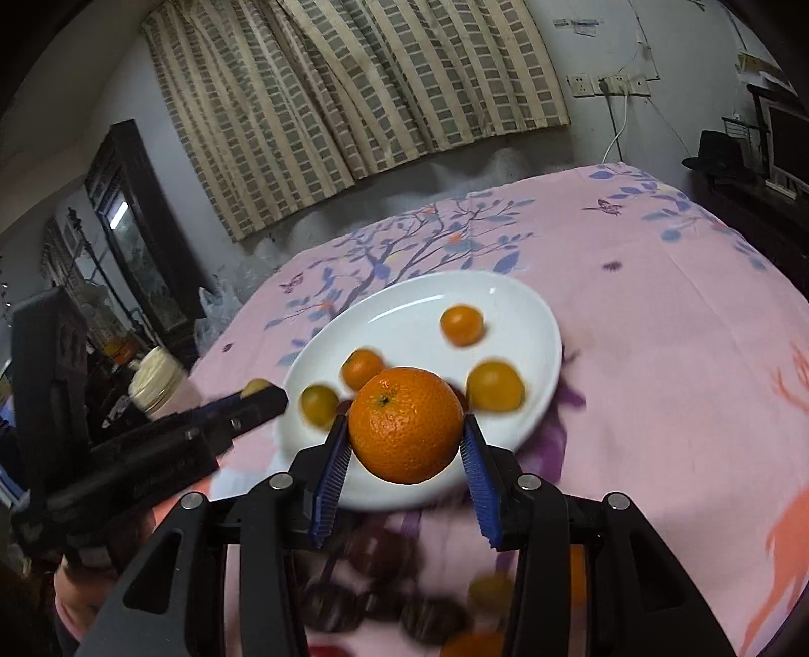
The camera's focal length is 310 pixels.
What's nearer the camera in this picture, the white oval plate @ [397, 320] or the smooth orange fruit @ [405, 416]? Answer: smooth orange fruit
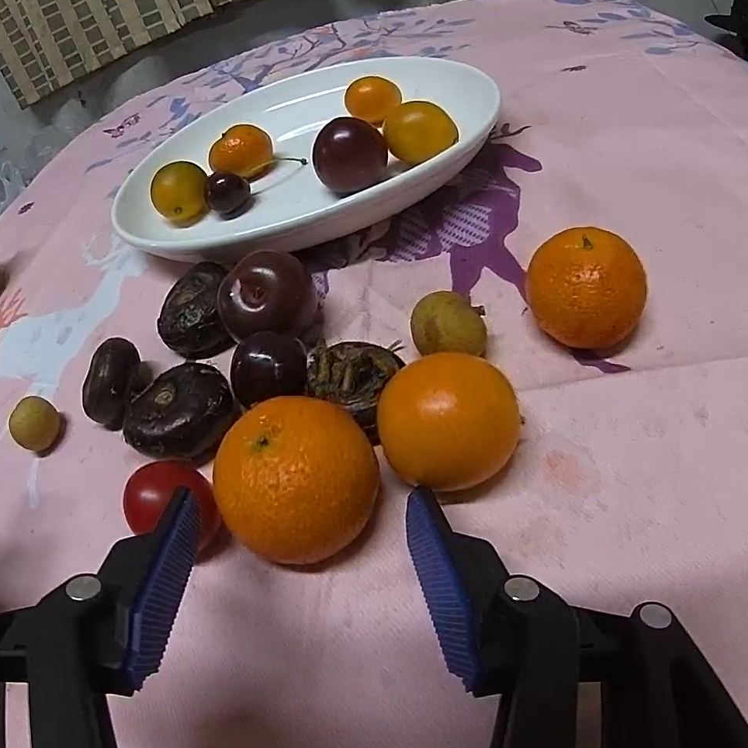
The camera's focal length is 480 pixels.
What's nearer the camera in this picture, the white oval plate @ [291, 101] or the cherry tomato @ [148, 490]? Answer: cherry tomato
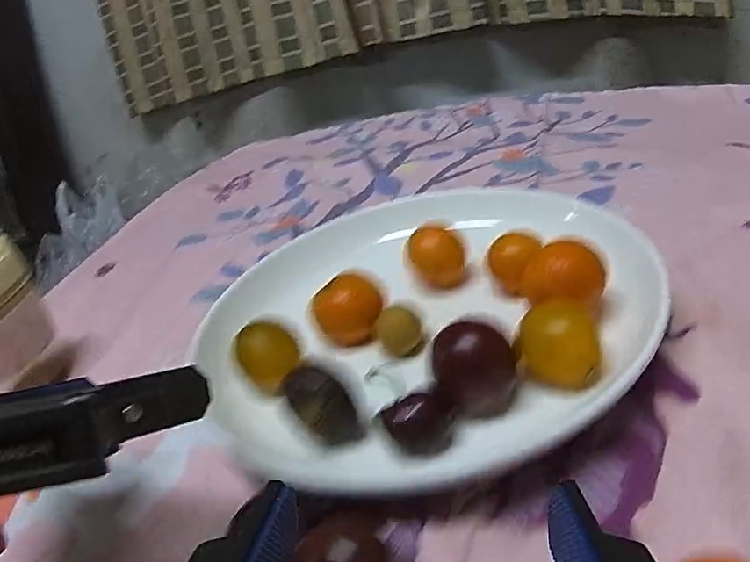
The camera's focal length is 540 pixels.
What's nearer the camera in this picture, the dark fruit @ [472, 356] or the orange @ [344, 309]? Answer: dark fruit
